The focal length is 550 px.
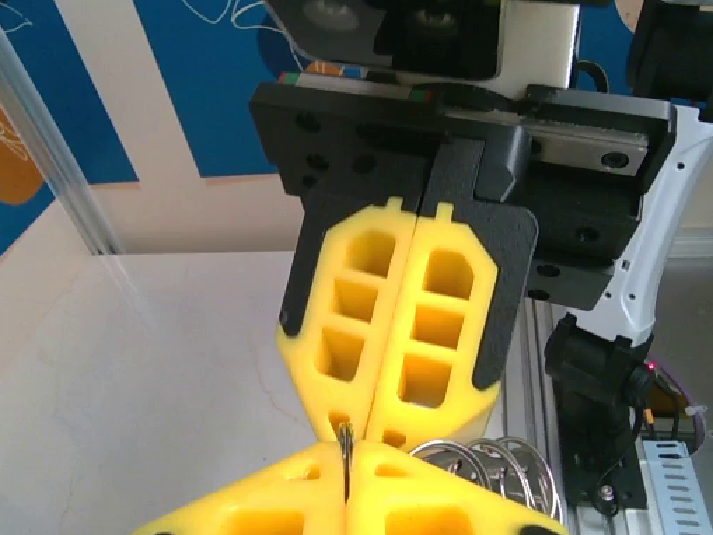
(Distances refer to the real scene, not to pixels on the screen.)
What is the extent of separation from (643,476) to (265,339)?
0.467m

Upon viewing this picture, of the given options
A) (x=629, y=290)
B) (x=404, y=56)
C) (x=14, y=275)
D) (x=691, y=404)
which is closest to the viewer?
(x=404, y=56)

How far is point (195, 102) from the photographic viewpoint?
776mm

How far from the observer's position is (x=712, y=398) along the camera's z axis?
0.585 metres

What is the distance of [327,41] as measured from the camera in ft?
0.346

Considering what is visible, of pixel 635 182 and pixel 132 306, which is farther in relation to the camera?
pixel 132 306

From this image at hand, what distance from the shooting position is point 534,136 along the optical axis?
0.132m

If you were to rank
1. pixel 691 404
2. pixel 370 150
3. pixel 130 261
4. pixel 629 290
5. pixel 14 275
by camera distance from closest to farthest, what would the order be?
pixel 370 150
pixel 629 290
pixel 691 404
pixel 14 275
pixel 130 261

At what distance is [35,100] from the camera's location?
80.5cm

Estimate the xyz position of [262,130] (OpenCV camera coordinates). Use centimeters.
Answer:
(-2.5, -3.6, 14.5)

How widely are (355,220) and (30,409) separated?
76.2 centimetres

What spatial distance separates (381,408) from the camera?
0.385ft

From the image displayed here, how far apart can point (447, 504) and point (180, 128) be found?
2.693 feet

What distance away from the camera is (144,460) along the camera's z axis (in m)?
0.634

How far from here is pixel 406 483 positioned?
76mm

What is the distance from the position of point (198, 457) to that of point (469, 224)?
1.942 feet

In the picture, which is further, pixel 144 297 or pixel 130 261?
pixel 130 261

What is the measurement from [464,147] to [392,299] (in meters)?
0.038

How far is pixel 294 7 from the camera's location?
95mm

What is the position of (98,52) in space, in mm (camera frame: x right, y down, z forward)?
(-357, -298, 746)

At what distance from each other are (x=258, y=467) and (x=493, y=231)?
55.5 cm

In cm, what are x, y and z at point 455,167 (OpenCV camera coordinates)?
(2.2, -2.2, 12.4)
